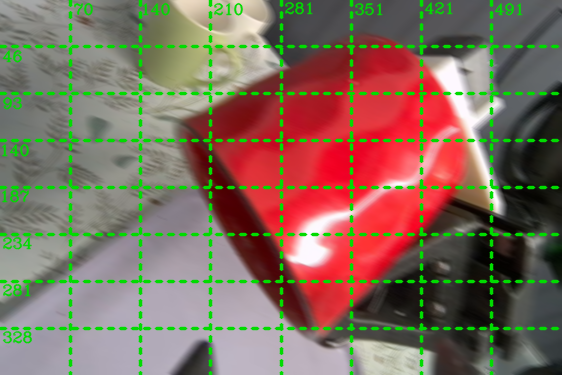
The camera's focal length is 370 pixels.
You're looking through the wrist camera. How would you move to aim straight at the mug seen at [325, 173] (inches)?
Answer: right by 0.1 inches / up by 1.3 inches
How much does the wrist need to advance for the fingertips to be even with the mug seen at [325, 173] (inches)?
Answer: 1.3 inches
